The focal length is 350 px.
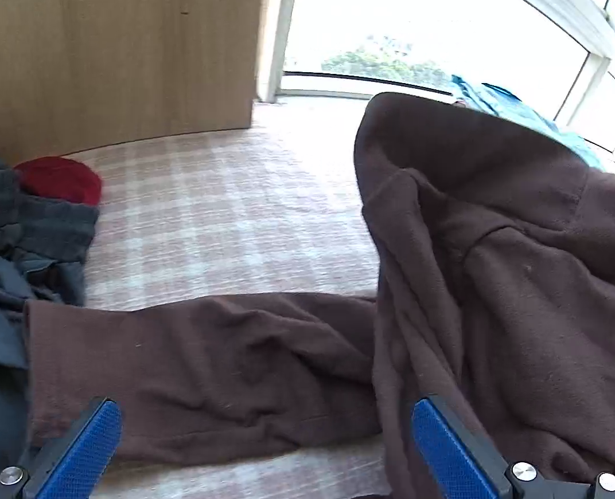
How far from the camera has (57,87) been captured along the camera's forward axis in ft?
0.898

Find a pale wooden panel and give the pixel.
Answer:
[55,21]

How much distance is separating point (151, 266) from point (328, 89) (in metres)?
0.397

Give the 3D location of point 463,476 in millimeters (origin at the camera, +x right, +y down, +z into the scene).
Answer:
(42, 55, 69)

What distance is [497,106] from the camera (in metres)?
0.394

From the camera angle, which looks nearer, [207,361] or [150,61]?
[207,361]

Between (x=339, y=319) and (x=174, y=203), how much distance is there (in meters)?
0.182

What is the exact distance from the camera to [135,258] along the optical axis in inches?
10.11

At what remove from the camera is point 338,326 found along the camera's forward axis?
0.779 feet

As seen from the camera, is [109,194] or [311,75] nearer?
[109,194]

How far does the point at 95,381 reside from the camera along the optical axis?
160 mm

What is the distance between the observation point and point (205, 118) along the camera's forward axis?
37.9cm

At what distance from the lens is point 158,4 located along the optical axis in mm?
266

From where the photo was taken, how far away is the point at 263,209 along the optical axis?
319 mm

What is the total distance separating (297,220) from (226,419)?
7.33 inches

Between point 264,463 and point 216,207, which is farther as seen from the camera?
point 216,207

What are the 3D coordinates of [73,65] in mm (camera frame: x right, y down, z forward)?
(-229, -201, 268)

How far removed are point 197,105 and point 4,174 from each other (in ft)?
0.739
